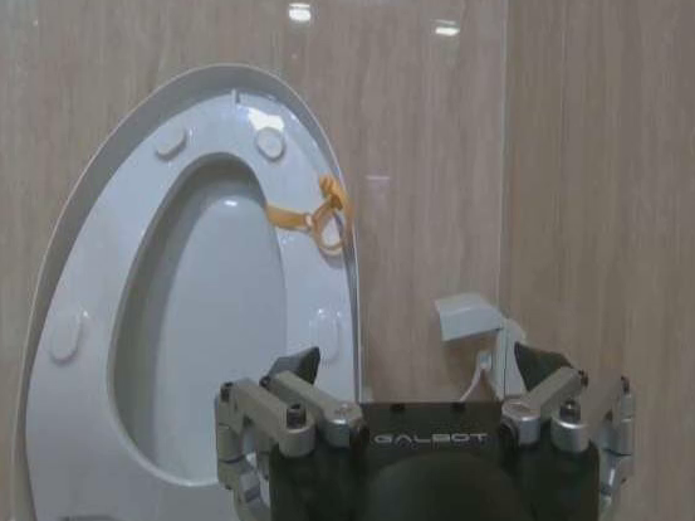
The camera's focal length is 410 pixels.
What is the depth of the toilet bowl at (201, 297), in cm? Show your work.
True size ≈ 38.5 cm
Opposite edges: (35, 297), (357, 297)
Size in pixels = 357 − 35 = 322 px
Depth = focal length × true size ÷ size in pixels = 410 × 38.5 ÷ 322 = 49.0 cm
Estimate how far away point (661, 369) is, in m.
0.37
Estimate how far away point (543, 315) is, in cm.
63.0
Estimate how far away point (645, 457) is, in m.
0.39
